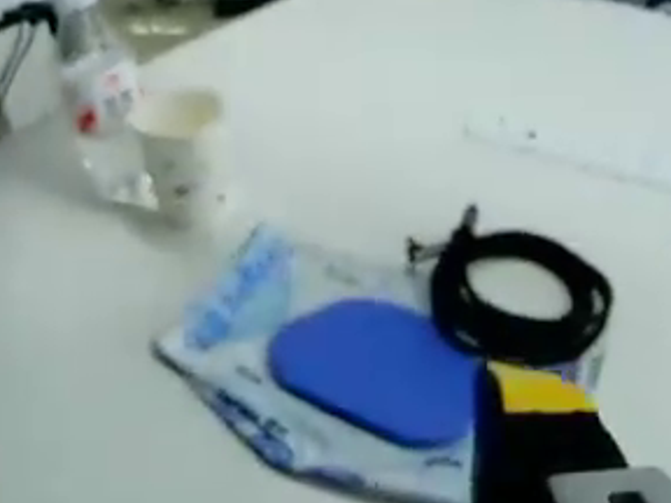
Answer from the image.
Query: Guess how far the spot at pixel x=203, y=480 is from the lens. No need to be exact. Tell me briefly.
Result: Approximately 8 inches.
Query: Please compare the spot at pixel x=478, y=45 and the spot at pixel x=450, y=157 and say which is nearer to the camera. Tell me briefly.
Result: It looks like the spot at pixel x=450, y=157 is nearer.
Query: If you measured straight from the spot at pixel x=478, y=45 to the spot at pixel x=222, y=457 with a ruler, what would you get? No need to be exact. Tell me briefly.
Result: approx 22 inches
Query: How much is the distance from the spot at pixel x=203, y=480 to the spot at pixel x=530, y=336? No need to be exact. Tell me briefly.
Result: About 7 inches.
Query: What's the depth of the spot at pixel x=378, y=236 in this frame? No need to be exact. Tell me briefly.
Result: About 13 inches.
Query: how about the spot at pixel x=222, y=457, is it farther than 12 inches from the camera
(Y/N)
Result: N.
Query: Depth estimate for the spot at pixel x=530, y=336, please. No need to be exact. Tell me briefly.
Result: The depth is 9 inches.
